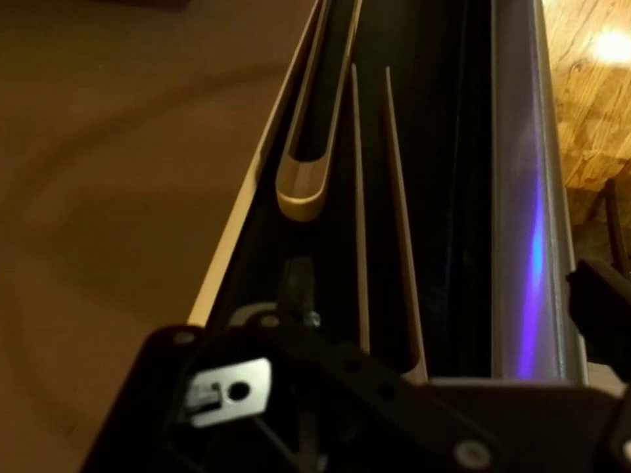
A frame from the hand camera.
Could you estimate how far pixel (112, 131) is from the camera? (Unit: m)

0.266 m

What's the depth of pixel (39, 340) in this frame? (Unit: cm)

20.1 cm

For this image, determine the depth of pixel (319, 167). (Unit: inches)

9.9 in

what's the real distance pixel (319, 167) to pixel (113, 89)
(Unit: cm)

13.1 cm

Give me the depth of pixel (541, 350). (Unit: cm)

21.5 cm

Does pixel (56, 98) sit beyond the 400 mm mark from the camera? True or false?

false

